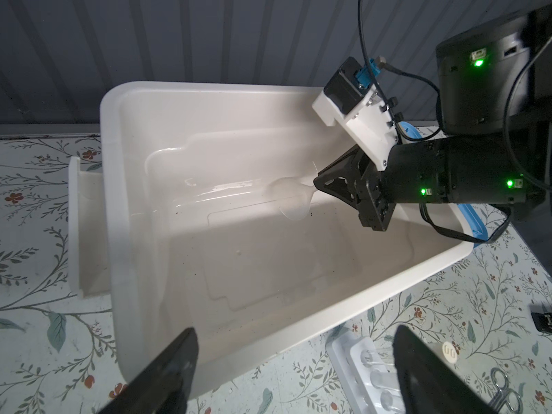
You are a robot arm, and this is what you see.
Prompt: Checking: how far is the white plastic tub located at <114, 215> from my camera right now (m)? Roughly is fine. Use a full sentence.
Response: In camera coordinates, the white plastic tub located at <114, 215> has a depth of 0.16 meters.

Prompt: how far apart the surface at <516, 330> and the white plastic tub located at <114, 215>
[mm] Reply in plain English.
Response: Straight-line distance, the surface at <516, 330> to the white plastic tub located at <114, 215>: 635 millimeters.

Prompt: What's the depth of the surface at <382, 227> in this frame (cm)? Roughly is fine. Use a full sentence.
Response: The surface at <382, 227> has a depth from the camera of 23 centimeters.

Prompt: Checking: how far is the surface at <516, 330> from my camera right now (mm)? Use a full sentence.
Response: Looking through the camera, the surface at <516, 330> is about 395 millimeters away.

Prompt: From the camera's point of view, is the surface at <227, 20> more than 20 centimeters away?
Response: Yes.

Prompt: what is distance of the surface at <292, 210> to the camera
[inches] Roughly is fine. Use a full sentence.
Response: The camera sees the surface at <292, 210> at a depth of 16 inches.

